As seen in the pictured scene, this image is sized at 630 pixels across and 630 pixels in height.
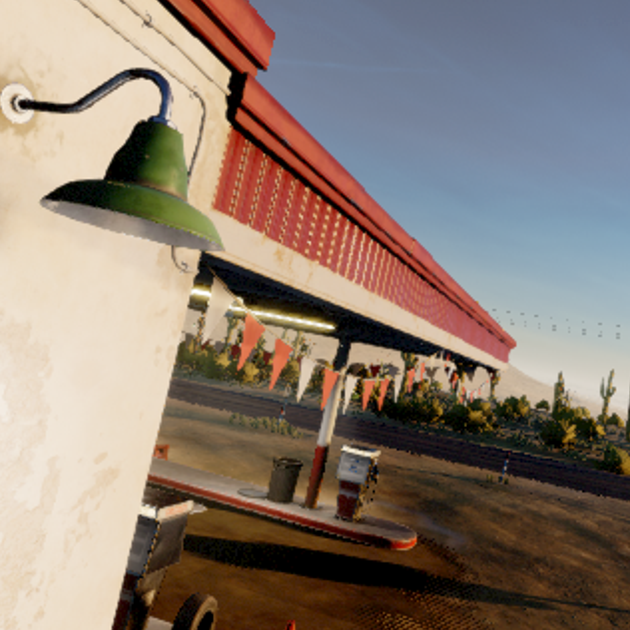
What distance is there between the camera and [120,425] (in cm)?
270

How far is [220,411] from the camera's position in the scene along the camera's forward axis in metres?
27.2

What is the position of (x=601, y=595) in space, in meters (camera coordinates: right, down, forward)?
(5.55, 5.43, 11.58)

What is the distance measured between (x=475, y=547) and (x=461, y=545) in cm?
32

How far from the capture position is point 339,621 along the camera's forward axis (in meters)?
9.01

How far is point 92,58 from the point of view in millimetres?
2238

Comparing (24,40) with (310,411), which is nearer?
(24,40)

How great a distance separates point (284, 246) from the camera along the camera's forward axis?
3650 mm

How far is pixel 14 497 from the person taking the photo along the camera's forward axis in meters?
2.29

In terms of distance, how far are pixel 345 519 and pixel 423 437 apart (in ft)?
55.8

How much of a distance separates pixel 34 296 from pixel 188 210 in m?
0.79

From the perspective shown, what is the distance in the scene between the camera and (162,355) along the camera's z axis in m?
2.85

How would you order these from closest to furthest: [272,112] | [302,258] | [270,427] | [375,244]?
[272,112], [302,258], [375,244], [270,427]

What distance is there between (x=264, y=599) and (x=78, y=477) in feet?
25.3

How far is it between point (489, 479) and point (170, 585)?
1367cm

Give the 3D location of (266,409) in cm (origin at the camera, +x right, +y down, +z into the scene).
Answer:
(-203, 440, 3032)

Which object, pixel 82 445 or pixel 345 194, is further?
pixel 345 194

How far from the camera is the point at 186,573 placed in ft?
32.7

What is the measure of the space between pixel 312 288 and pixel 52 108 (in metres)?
2.28

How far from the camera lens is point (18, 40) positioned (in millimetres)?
1998

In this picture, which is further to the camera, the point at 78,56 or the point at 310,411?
the point at 310,411

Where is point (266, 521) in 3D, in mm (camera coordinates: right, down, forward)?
(-893, 4219, 13368)

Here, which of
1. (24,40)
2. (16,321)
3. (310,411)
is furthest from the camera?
(310,411)
